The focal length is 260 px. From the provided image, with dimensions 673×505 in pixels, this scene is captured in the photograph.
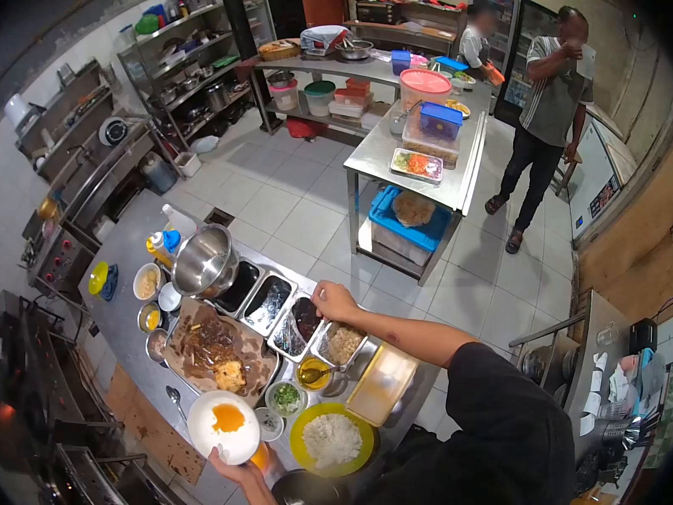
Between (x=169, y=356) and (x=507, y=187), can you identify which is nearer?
(x=169, y=356)

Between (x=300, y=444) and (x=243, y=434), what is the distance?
0.628 ft

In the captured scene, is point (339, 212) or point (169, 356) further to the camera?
point (339, 212)

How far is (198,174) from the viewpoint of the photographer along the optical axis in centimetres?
205.8

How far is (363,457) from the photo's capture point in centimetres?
50.3

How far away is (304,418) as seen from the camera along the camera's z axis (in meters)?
0.58

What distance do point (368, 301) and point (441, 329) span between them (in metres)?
1.11

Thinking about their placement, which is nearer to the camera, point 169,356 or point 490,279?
point 169,356

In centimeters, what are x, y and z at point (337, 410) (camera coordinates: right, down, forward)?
(0.7, 41.2, 58.8)

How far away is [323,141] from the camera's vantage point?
212.6 cm

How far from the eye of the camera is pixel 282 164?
203.8 centimetres

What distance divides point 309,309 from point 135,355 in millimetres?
685

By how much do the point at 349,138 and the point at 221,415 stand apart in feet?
7.27

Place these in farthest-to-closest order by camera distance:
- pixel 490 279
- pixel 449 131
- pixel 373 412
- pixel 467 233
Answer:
pixel 467 233 → pixel 490 279 → pixel 449 131 → pixel 373 412

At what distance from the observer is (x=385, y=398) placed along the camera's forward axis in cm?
54.7

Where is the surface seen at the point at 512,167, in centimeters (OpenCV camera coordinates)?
(117.9, -56.5, 136.7)

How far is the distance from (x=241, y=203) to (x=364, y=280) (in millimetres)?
1106

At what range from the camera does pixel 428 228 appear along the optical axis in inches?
51.23

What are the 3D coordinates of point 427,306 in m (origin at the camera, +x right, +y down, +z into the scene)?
(0.546, 0.323, 1.465)

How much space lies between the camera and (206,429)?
422 mm

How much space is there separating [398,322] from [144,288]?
2.842 ft

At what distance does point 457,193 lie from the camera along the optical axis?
0.90 meters

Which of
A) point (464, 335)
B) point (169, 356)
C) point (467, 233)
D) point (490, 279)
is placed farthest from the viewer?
point (467, 233)
